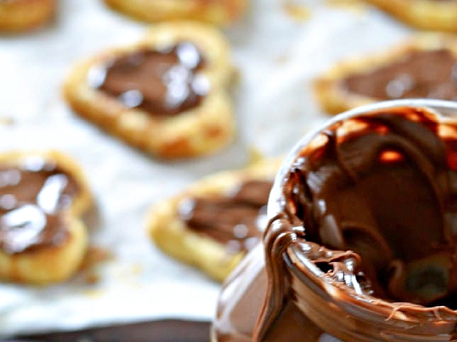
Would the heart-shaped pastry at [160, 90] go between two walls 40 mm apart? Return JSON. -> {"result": false}
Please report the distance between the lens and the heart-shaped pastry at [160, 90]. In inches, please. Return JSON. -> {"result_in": 24.7}
